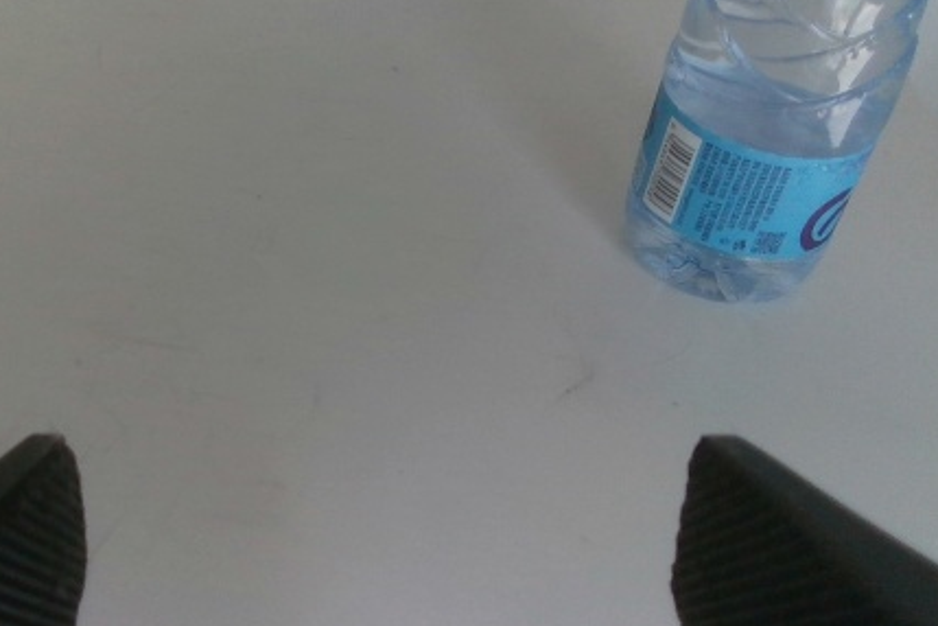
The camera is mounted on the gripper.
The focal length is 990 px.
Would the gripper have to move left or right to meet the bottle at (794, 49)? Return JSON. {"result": "right"}
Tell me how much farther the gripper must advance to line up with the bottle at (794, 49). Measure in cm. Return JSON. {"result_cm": 17}
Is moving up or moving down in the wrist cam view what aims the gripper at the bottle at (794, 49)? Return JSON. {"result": "up"}
